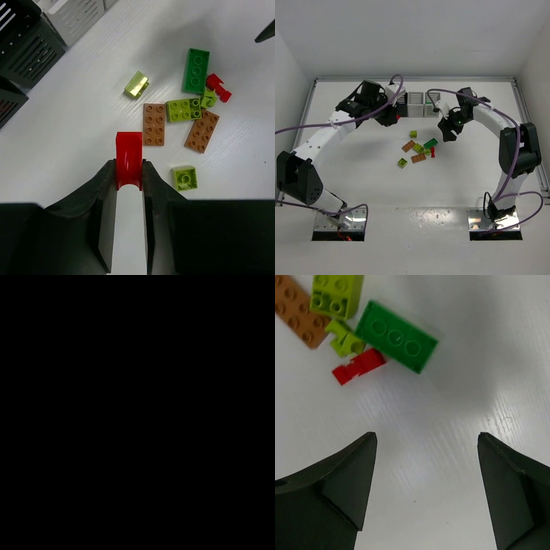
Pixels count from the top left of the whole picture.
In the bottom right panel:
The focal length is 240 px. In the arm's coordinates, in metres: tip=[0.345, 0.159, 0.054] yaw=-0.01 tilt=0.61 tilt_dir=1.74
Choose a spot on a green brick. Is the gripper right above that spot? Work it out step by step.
Green brick: at (396, 344)
Spot straight below the gripper: (436, 407)
Offset right in the picture ≈ -0.032 m
Offset up in the picture ≈ 0.056 m
Picture right, in the arm's axes = (cos(yaw), sin(yaw)) = (cos(-0.01), sin(-0.01)) = (1.000, -0.010)
Picture up, in the arm's axes = (-sin(yaw), cos(yaw)) = (0.010, 1.000)
Move = offset right * picture right + offset up * picture up = -0.032 * (1.000, -0.010) + 0.056 * (0.010, 1.000) = (-0.031, 0.056) m
Goal = tip + move = (0.345, 0.159) + (-0.031, 0.056) = (0.314, 0.215) m
Distance to move = sqrt((-0.031)^2 + 0.056^2) = 0.064 m
Lined up (within 0.02 m)? 0.064 >= 0.02, so no
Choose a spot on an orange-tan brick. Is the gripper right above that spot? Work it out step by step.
Orange-tan brick: at (290, 306)
Spot straight below the gripper: (436, 407)
Offset right in the picture ≈ -0.122 m
Offset up in the picture ≈ 0.088 m
Picture right, in the arm's axes = (cos(yaw), sin(yaw)) = (cos(-0.01), sin(-0.01)) = (1.000, -0.010)
Picture up, in the arm's axes = (-sin(yaw), cos(yaw)) = (0.010, 1.000)
Move = offset right * picture right + offset up * picture up = -0.122 * (1.000, -0.010) + 0.088 * (0.010, 1.000) = (-0.121, 0.089) m
Goal = tip + move = (0.345, 0.159) + (-0.121, 0.089) = (0.224, 0.248) m
Distance to move = sqrt((-0.121)^2 + 0.089^2) = 0.150 m
Lined up (within 0.02 m)? 0.150 >= 0.02, so no
